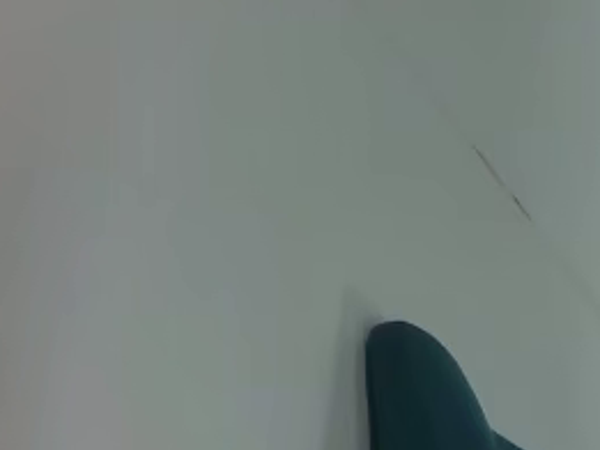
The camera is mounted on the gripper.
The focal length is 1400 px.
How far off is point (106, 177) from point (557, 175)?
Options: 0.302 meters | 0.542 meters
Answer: 0.302 meters
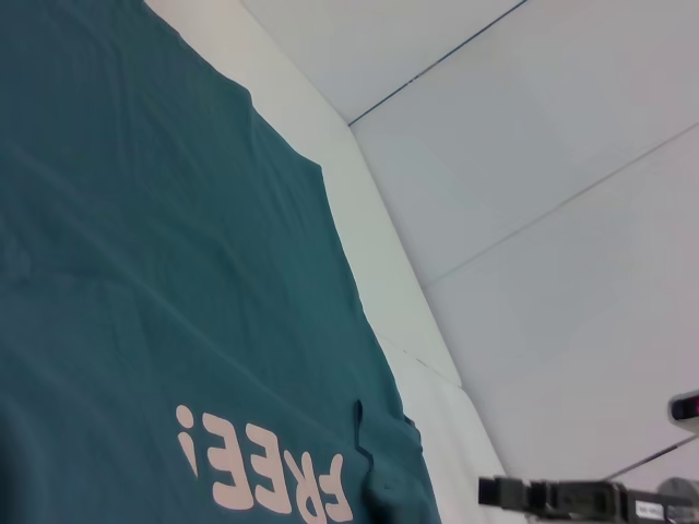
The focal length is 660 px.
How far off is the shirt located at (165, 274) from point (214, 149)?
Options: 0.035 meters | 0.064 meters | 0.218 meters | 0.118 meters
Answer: 0.218 meters
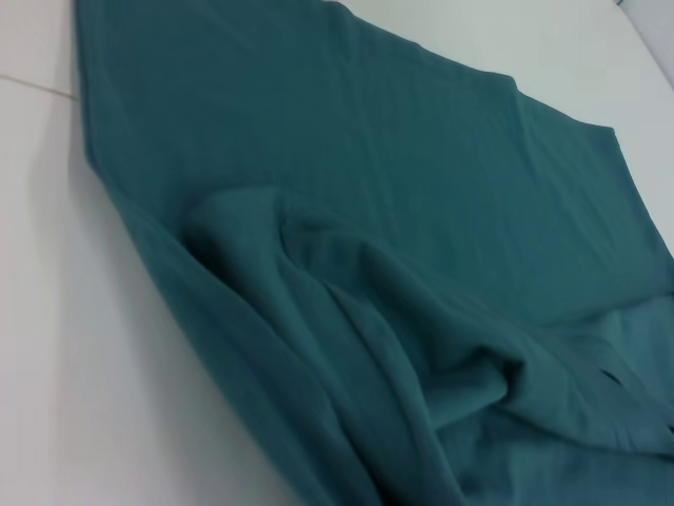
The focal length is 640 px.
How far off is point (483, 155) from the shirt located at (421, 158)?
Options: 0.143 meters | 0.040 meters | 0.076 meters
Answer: 0.076 meters
